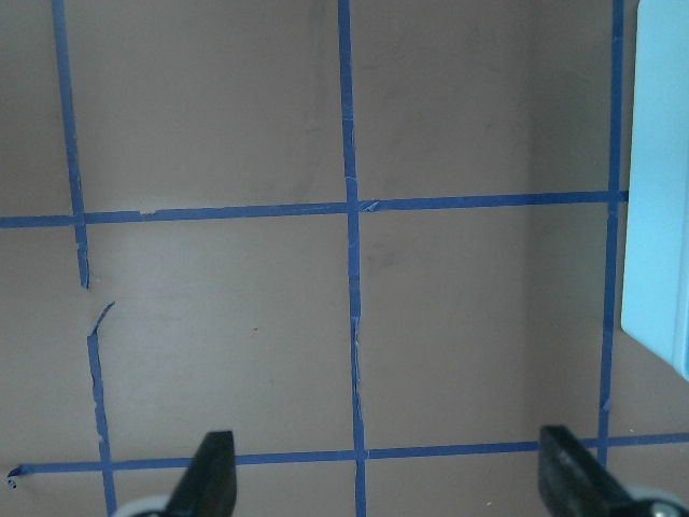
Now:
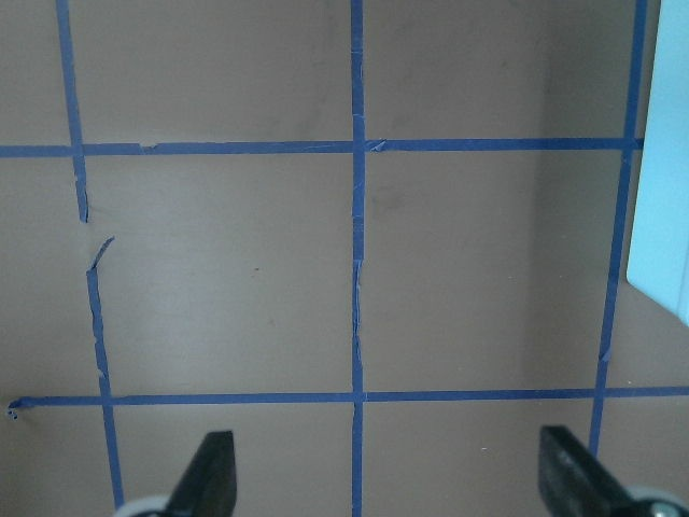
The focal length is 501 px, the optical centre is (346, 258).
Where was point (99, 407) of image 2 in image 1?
[99, 473]
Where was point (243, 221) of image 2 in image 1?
[241, 282]
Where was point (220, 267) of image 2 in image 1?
[219, 328]
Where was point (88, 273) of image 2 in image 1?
[89, 338]
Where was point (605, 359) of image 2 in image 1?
[606, 408]
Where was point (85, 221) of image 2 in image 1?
[86, 287]
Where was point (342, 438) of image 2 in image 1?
[345, 498]
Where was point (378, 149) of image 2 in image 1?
[371, 209]
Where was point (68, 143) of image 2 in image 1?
[70, 213]
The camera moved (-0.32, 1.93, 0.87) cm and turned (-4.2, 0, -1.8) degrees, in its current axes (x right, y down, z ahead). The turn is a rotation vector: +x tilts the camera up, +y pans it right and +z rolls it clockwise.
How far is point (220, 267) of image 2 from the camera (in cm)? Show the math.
Match in image 1: (219, 328)
Lens distortion: small
Without the rotation = (219, 328) rotated by (4.2, 0, 1.8) degrees = (218, 287)
Disparity in y = 287 - 267 = 20 px
Pixels from centre = 287 - 258 = 29 px
Depth = (focal length * move down - pixels from centre * move ahead) / disparity = (501 * 1.93 - 29 * 0.87) / 20 = (966.93 - 25.23) / 20 = 941.7 / 20 = 47.1 cm
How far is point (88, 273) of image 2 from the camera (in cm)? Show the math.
Match in image 1: (89, 338)
Lens distortion: small
Without the rotation = (89, 338) rotated by (4.2, 0, 1.8) degrees = (89, 293)
Disparity in y = 293 - 273 = 20 px
Pixels from centre = 293 - 258 = 35 px
Depth = (focal length * move down - pixels from centre * move ahead) / disparity = (501 * 1.93 - 35 * 0.87) / 20 = (966.93 - 30.45) / 20 = 936.48 / 20 = 46.8 cm
